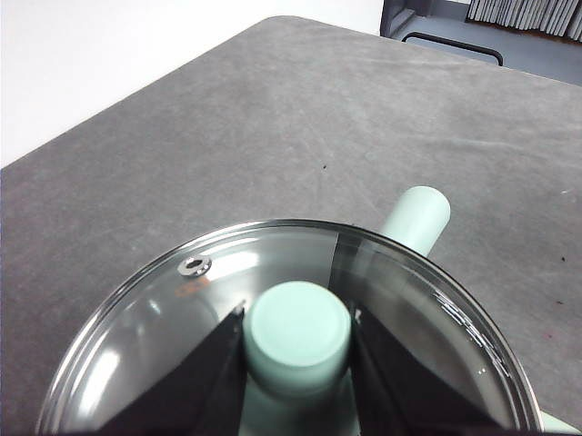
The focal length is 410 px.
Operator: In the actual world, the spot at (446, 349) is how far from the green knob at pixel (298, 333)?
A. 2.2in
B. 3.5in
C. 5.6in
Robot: B
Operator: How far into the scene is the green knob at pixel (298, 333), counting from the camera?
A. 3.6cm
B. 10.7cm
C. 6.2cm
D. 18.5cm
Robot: B
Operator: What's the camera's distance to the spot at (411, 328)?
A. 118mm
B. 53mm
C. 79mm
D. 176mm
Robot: D
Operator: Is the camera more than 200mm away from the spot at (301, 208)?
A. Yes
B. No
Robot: A
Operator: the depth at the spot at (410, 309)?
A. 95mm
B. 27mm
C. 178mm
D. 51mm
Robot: C
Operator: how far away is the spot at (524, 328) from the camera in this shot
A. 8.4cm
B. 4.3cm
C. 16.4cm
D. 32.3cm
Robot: D
